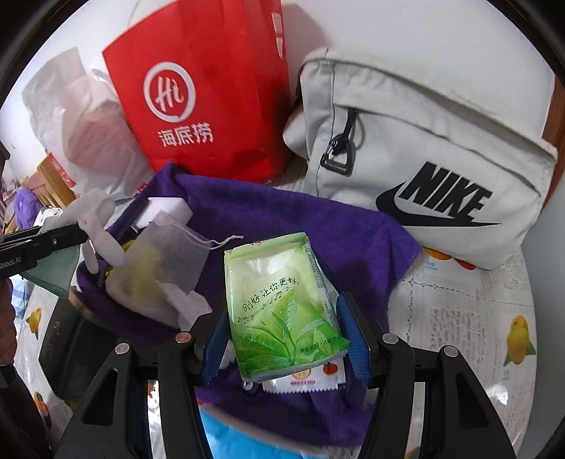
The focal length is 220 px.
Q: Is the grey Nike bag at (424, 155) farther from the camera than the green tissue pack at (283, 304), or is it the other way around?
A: grey Nike bag
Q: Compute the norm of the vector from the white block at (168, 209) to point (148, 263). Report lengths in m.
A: 0.070
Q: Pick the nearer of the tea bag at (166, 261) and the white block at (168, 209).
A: tea bag
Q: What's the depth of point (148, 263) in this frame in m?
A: 0.182
